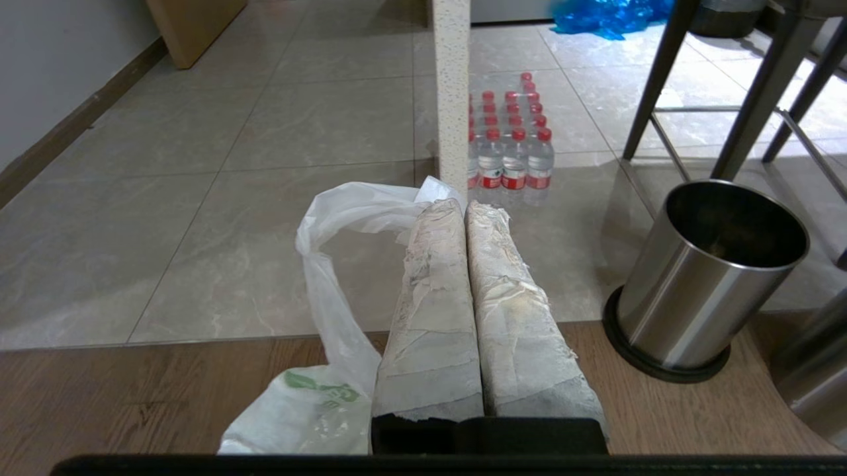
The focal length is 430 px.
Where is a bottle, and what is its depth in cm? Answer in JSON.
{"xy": [542, 154], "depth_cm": 102.6}
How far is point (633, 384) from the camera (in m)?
0.778
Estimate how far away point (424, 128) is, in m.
1.455
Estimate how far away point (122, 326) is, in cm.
92.4
